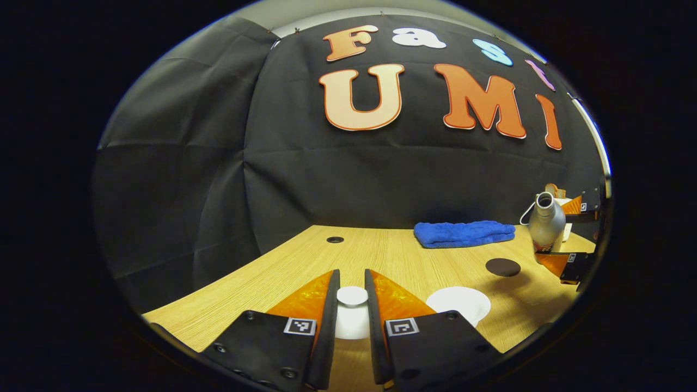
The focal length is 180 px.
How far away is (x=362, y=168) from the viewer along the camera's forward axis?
59.3 cm

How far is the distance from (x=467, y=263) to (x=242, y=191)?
0.784 m

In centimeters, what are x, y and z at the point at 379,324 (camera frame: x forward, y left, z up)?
(6.7, -1.5, -7.2)

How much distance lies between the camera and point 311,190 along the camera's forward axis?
654 mm

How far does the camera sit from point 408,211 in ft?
1.979

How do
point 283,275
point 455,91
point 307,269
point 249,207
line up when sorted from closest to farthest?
point 283,275, point 307,269, point 455,91, point 249,207

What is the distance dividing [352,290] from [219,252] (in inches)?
23.62

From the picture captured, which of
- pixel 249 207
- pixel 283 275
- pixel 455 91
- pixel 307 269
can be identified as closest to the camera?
pixel 283 275

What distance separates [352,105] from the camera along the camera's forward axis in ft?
1.781

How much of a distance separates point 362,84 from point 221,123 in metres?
0.537

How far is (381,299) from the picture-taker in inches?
3.70

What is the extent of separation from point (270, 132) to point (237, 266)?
0.613 m

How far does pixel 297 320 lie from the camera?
0.201 feet

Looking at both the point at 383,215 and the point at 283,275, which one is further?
the point at 383,215

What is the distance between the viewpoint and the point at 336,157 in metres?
0.601

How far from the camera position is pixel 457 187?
52.8cm

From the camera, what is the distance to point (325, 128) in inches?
22.86

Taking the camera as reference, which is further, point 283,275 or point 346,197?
point 346,197

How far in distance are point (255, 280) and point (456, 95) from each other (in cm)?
82.6

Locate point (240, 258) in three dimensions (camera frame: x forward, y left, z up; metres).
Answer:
(0.559, 0.434, -0.265)

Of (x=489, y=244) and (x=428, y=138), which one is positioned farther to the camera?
(x=428, y=138)

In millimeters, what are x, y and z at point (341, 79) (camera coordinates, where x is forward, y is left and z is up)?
(520, 34, 527)

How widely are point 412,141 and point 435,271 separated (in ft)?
1.480
